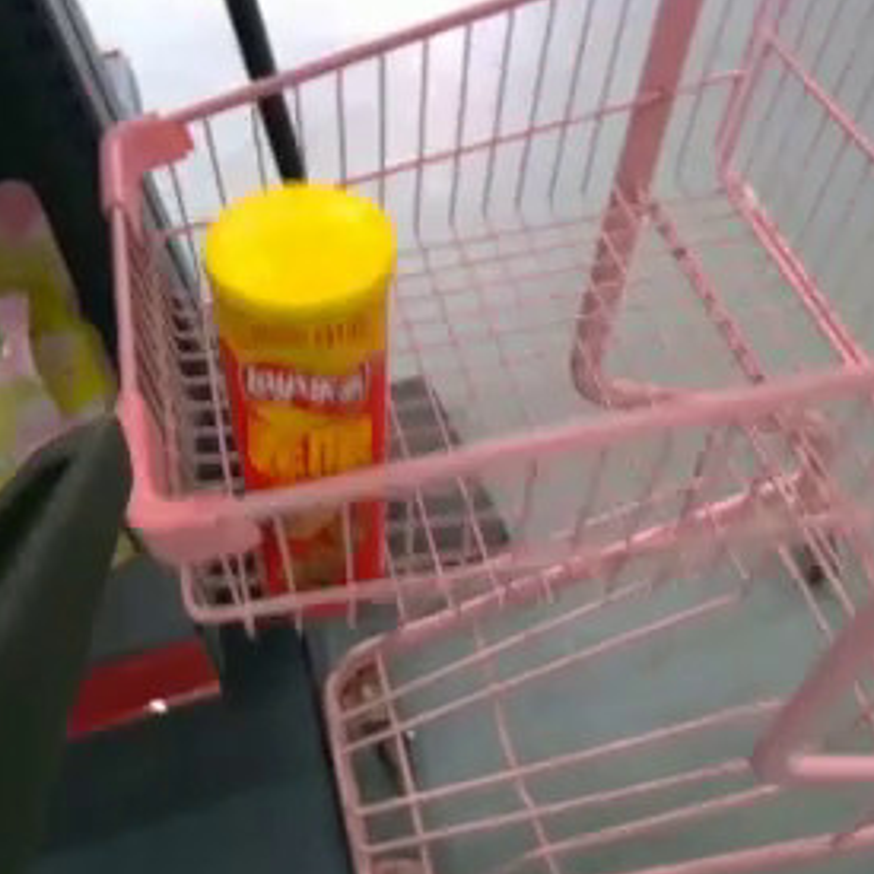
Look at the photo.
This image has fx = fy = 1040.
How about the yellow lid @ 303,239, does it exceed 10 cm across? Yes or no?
No.

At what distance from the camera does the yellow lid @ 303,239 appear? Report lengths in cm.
37

